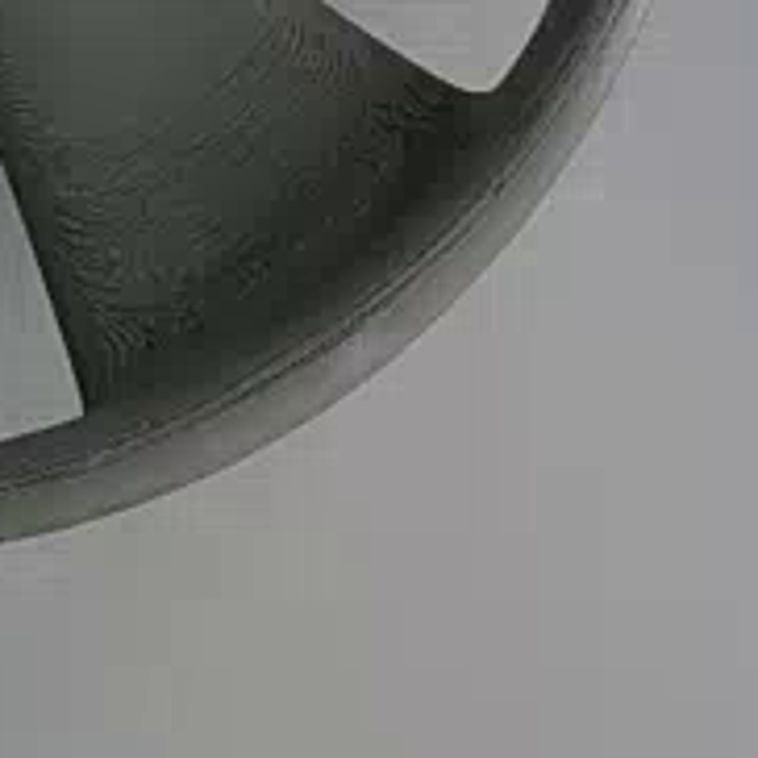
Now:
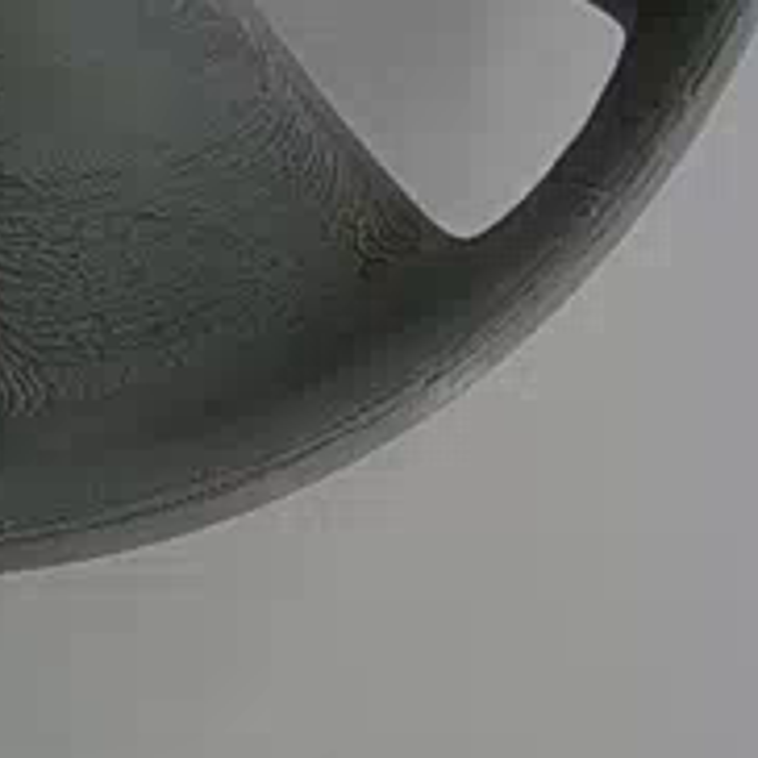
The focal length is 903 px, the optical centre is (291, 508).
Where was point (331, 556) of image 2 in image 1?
[236, 524]
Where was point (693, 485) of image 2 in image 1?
[535, 482]
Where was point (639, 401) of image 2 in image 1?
[493, 411]
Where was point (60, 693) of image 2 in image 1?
[14, 624]
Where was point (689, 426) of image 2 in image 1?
[534, 434]
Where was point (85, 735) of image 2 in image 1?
[33, 659]
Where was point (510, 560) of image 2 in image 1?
[381, 535]
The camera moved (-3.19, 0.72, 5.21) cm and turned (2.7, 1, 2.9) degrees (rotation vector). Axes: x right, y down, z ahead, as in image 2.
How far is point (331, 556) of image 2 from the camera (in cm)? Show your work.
In image 1: (236, 524)
Lens distortion: small
Without the rotation = (236, 524) rotated by (-2.7, -1, -2.9) degrees = (222, 570)
Shift in x = 222 - 331 = -109 px
Pixels from centre = 222 - 291 = -69 px
Depth = (focal length * move right - pixels from centre * move ahead) / shift = (903 * (-3.19) - (-69) * 5.21) / (-109) = (-2880.57 - (-359.49)) / (-109) = -2521.08 / (-109) = 23.1 cm
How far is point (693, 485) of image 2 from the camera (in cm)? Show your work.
In image 1: (535, 482)
Lens distortion: small
Without the rotation = (535, 482) rotated by (-2.7, -1, -2.9) degrees = (517, 513)
Shift in x = 517 - 693 = -176 px
Pixels from centre = 517 - 291 = 226 px
Depth = (focal length * move right - pixels from centre * move ahead) / shift = (903 * (-3.19) - 226 * 5.21) / (-176) = (-2880.57 - 1177.46) / (-176) = -4058.03 / (-176) = 23.1 cm
